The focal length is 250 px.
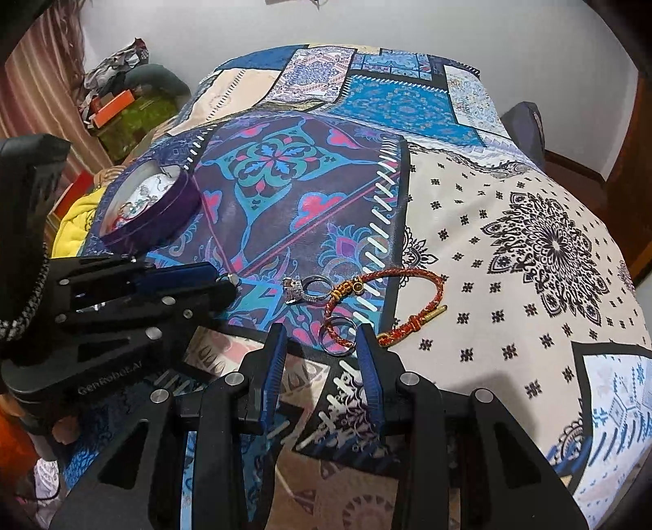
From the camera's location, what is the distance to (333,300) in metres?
0.14

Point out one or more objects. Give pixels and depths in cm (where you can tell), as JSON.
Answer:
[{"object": "tin", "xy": [150, 212], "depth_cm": 15.9}, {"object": "plain silver ring", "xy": [338, 338]}, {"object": "red-and-gold braided bracelet", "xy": [390, 306]}]

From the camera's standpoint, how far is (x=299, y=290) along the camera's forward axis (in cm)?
15.2

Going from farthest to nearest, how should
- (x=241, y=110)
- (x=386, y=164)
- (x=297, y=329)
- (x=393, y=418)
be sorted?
(x=241, y=110) > (x=386, y=164) > (x=297, y=329) > (x=393, y=418)

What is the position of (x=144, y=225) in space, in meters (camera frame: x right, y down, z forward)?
(-0.137, -0.035, 0.162)

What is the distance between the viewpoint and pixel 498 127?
33.8 cm

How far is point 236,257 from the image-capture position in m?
0.17

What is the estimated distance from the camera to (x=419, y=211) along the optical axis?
0.15 meters

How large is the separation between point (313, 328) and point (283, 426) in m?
0.06

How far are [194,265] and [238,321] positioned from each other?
45 mm

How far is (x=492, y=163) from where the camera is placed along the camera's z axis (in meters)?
0.20

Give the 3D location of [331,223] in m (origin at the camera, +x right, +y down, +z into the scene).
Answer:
(0.009, -0.030, 0.163)

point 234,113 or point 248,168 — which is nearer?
point 248,168

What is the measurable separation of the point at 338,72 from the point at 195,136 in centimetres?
41.0

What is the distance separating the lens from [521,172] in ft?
0.50

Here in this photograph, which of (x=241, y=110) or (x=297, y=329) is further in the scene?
(x=241, y=110)

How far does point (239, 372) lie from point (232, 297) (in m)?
0.07

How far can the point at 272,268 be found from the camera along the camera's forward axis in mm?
162
